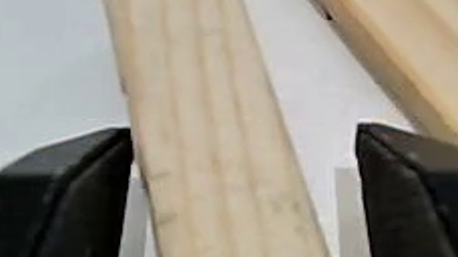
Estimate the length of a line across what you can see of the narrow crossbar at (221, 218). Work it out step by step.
Real size ≈ 2.1 cm
Edges: (156, 240), (307, 190)
Apparent size = √((307 - 156)² + (240 - 190)²) = 159 px
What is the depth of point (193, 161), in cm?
8.6
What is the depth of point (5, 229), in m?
0.070
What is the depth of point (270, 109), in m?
0.090
